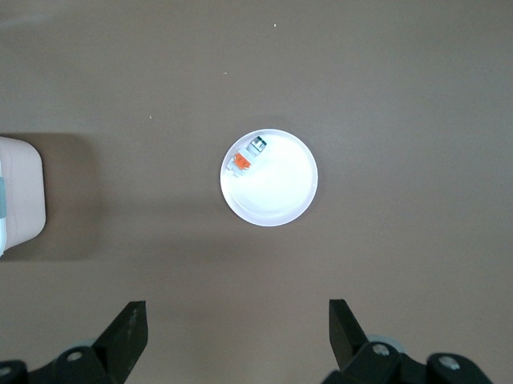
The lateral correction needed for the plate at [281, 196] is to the right.
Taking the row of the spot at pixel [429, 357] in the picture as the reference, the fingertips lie above it.
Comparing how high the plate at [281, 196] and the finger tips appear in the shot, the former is higher.
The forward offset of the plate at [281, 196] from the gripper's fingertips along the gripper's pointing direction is 0.445 m.
